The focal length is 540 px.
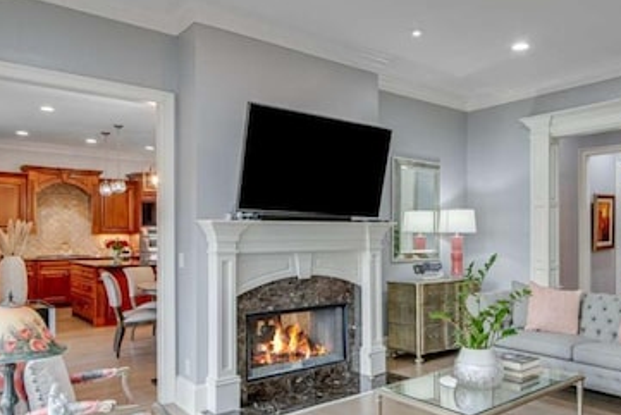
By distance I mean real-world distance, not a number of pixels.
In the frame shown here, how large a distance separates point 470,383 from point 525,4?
269 cm

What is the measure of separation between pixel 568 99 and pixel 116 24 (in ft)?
13.6

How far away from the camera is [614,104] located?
15.8 feet

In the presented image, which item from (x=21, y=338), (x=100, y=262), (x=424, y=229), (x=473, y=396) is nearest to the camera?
(x=21, y=338)

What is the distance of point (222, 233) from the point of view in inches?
162

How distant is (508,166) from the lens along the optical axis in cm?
594

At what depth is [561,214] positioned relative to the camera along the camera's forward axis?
6.46 m

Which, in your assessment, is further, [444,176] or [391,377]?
[444,176]

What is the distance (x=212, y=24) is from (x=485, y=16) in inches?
80.3

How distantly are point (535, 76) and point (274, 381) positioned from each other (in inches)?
154

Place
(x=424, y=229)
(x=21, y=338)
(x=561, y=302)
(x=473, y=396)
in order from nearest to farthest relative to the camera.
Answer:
(x=21, y=338), (x=473, y=396), (x=561, y=302), (x=424, y=229)

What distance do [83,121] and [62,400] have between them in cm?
616

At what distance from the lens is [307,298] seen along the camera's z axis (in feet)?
15.4

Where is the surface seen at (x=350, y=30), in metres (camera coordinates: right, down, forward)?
(0.35, -1.41, 4.49)

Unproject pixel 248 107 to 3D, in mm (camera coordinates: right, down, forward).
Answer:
(-416, -709, 4114)

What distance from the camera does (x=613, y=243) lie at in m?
7.36

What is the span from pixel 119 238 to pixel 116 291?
473 centimetres

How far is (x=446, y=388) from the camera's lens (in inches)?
118

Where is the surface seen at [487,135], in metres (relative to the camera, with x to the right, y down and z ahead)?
(2.09, -0.85, 6.21)

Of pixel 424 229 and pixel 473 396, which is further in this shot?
pixel 424 229

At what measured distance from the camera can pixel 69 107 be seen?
7.17 metres

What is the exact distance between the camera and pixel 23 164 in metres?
9.90

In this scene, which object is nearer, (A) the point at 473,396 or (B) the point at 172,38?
(A) the point at 473,396
